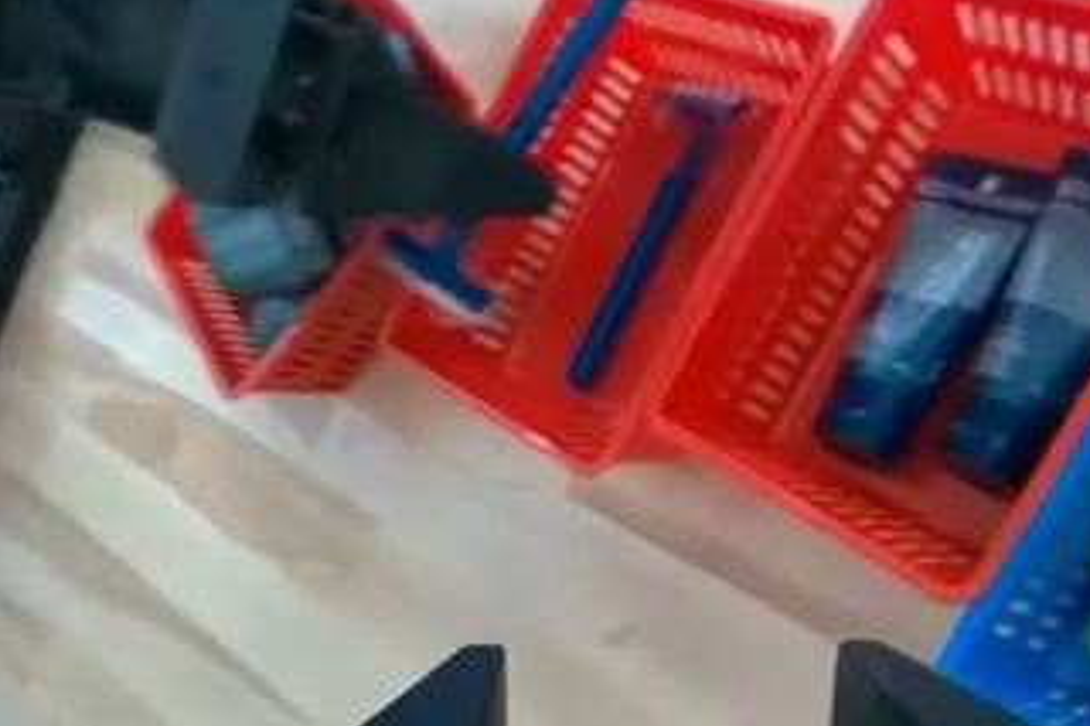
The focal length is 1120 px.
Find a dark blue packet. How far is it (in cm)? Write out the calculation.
Position in the image: (982, 199)
Endpoints: (853, 458), (997, 164)
Span in the image = √((997 - 853)² + (458 - 164)²) = 327 px
Real span ≈ 10.1 cm
Distance = focal length × real span / span in the image = 1120 × 10.1 / 327 = 34.6 cm
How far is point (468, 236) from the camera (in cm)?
40.4
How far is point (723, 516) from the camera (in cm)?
37.4
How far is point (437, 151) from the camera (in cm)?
32.1
